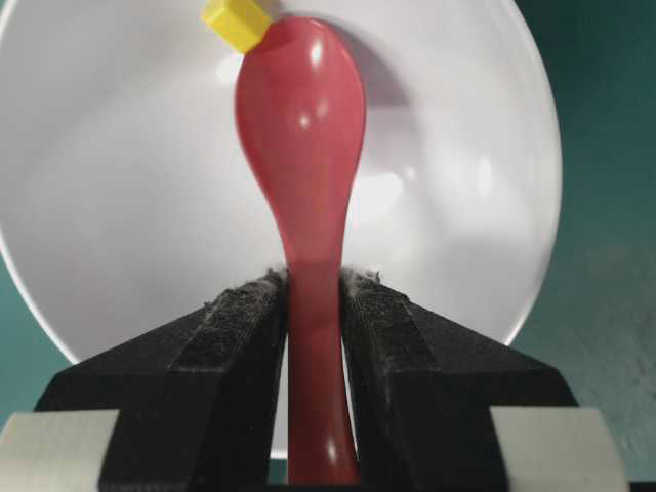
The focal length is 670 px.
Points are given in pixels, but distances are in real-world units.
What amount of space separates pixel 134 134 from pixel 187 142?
0.052ft

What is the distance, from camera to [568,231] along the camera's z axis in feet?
0.696

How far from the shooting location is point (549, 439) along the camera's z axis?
7.5 centimetres

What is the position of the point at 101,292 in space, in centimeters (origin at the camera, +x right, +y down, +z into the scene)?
(-6.6, 1.1, 19.9)

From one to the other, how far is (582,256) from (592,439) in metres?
0.154

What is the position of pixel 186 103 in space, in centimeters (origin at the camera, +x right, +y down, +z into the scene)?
(-4.3, -4.7, 20.5)

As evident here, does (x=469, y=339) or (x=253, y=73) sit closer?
(x=469, y=339)

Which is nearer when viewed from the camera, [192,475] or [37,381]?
[192,475]

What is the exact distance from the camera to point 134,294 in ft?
0.675

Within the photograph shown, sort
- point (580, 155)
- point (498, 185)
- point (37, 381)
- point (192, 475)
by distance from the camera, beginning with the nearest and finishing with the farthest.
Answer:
point (192, 475), point (498, 185), point (580, 155), point (37, 381)

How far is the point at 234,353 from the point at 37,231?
0.116m

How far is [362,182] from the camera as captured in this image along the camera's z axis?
0.208 m

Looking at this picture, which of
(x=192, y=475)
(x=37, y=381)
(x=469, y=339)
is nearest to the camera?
(x=192, y=475)

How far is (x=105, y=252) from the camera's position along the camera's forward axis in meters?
0.202

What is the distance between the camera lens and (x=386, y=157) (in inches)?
7.98

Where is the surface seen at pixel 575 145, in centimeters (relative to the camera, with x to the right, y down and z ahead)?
(7.7, -3.4, 20.4)

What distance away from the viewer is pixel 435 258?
197mm

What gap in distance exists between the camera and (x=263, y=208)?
0.708 feet

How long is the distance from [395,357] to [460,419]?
0.018 meters

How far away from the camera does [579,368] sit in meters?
0.224

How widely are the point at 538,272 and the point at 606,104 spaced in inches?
2.81

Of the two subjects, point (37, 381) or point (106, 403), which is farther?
point (37, 381)
